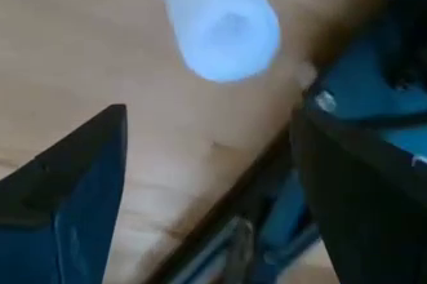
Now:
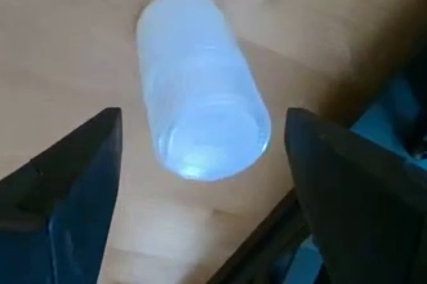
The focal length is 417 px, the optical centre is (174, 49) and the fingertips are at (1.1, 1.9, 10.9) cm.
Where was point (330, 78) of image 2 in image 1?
[325, 16]
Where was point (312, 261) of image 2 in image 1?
[297, 190]
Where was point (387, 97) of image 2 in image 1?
[373, 34]
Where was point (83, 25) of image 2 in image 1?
out of view
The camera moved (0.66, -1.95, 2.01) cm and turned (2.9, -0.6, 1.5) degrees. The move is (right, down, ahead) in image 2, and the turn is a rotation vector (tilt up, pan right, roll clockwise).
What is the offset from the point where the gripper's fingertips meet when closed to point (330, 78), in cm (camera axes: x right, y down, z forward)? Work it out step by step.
In image 1: (325, 16)
Lens distortion: small
With the camera's turn undone = (325, 16) rotated by (-2.9, 0.6, -1.5) degrees = (329, 33)
Disparity in y = 33 - 78 = -45 px
Pixels from centre = 33 - 49 = -16 px
Depth = (focal length * move down - pixels from centre * move ahead) / disparity = (417 * (-1.95) - (-16) * 2.01) / (-45) = (-813.15 - (-32.16)) / (-45) = -780.99 / (-45) = 17.4 cm
Right of the camera = (x - centre x) * depth / focal length = (330 - 174) * 17.4 / 417 = 6.5 cm
Down from the camera = (y - centre y) * depth / focal length = (78 - 49) * 17.4 / 417 = 1.2 cm
Offset = (right, down, depth) - fingertips = (6.5, 1.2, 17.4) - (1.1, 1.9, 10.9) = (5.4, -0.7, 6.5) cm
If I closed now, would that point be between the fingertips? no
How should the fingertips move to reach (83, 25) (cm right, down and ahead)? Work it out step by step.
In image 1: out of view, so can't triangulate
Estimated depth ≈ 15.5 cm
Right of the camera = (x - centre x) * depth / focal length = (83 - 174) * 15.5 / 417 = -3.4 cm
Down from the camera = (y - centre y) * depth / focal length = (25 - 49) * 15.5 / 417 = -0.9 cm
Offset = (right, down, depth) - fingertips = (-3.4, -0.9, 15.5) - (1.1, 1.9, 10.9) = (-4.5, -2.8, 4.6) cm
If I closed now, would that point be between the fingertips? no
